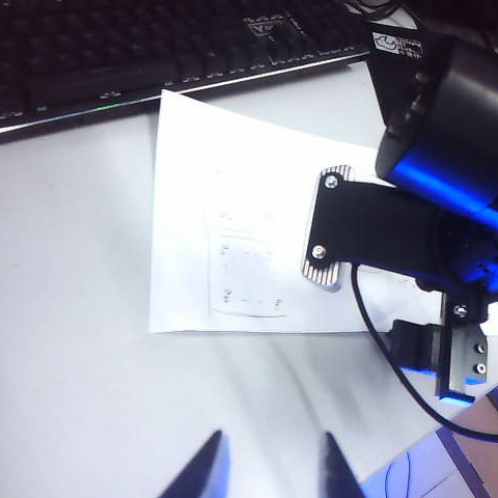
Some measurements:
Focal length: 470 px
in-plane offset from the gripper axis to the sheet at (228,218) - left by 6.3 centimetres, down by 7.6 centimetres
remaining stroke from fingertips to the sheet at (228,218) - 26.6 centimetres
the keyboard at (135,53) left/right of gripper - left
